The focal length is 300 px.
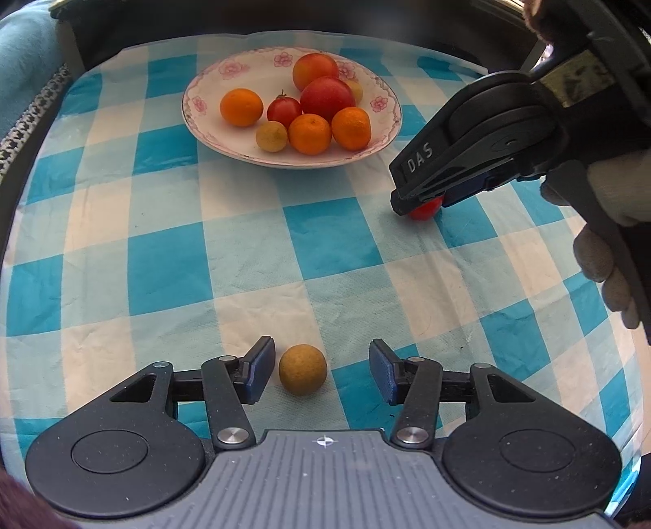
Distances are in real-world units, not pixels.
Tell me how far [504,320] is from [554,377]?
7.2cm

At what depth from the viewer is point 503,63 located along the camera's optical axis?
330 millimetres

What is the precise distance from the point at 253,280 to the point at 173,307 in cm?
5.3

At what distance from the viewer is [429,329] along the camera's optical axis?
0.618 feet

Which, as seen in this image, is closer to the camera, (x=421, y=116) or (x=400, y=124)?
(x=400, y=124)

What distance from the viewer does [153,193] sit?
0.645ft

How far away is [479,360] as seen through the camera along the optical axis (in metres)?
0.183

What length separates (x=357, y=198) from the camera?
22.3cm

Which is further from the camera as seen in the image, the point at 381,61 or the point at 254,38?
the point at 381,61

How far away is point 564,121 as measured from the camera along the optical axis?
8.8cm

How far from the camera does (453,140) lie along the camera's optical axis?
11.0 cm

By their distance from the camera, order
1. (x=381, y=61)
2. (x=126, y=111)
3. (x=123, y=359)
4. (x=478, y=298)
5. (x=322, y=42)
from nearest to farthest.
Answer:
(x=123, y=359)
(x=478, y=298)
(x=126, y=111)
(x=322, y=42)
(x=381, y=61)

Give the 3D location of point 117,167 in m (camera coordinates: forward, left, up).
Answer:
(0.199, 0.173, 0.091)

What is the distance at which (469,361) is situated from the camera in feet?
0.598

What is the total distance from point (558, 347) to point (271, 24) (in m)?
0.425

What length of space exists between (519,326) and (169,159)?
308mm

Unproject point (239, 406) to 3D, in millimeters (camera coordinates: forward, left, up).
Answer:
(74, 23, -35)

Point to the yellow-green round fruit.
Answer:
[302, 369]
